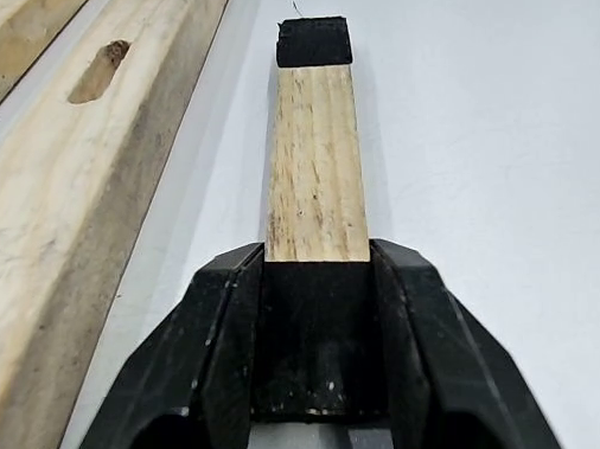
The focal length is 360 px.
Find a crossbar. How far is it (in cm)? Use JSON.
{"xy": [312, 152], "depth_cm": 11.5}
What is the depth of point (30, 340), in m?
0.073
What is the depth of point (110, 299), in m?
0.102
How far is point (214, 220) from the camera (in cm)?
12.0
